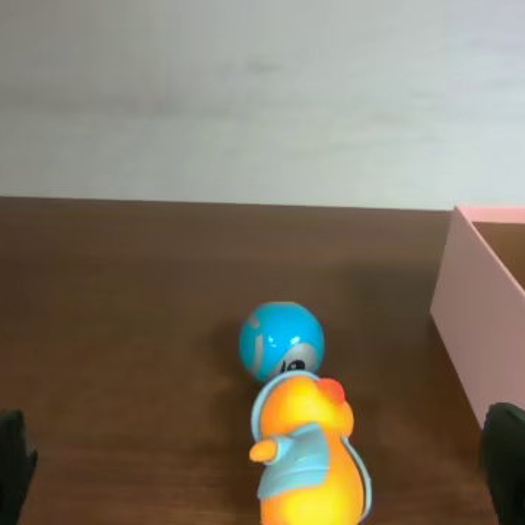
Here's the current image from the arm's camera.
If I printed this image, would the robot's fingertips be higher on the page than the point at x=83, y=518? Yes.
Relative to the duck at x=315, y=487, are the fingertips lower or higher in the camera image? The fingertips are higher in the camera image.
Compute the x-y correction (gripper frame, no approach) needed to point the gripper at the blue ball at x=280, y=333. The alignment correction needed for the blue ball at x=280, y=333 in the gripper's frame is 1cm to the right and 11cm down.
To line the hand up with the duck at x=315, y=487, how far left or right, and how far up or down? Needs 3cm to the right and 12cm down to point at the duck at x=315, y=487.
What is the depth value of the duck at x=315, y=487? Around 22cm.
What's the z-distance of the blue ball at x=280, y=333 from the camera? It's 31cm away.
